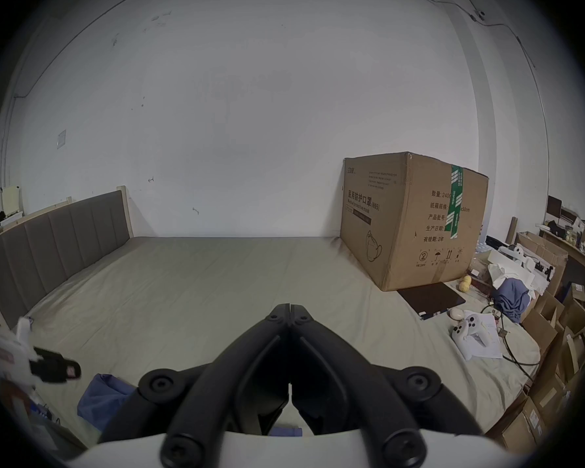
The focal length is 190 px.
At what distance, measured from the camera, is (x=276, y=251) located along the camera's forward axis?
935mm

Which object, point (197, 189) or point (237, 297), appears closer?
point (237, 297)

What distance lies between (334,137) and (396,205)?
65.1cm

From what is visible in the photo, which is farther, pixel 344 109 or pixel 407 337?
pixel 344 109

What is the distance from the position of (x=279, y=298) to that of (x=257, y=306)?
81 mm

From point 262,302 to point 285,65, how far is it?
124.8 cm

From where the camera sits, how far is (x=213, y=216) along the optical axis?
1095mm

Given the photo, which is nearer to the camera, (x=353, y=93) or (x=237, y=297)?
(x=237, y=297)

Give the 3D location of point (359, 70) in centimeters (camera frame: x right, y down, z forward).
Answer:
(43.4, -102.8, 83.3)

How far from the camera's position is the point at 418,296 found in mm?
572

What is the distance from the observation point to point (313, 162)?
103.8 cm

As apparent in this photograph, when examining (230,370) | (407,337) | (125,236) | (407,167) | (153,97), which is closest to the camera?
(230,370)

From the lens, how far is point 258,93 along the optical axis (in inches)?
34.25

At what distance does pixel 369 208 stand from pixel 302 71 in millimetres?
900

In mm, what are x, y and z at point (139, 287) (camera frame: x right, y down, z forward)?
(-589, 215, 545)

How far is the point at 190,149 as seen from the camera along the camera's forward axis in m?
0.945

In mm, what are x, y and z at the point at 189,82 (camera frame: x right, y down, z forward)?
(-637, -946, 787)

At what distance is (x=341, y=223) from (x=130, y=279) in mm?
1179

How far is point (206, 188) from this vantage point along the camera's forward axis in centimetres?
103.6

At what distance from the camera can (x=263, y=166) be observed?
102.7 centimetres

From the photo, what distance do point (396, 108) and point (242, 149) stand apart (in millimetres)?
1039

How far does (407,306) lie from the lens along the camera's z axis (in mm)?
528

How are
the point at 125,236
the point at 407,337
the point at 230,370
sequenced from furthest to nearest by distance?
the point at 125,236 > the point at 407,337 > the point at 230,370
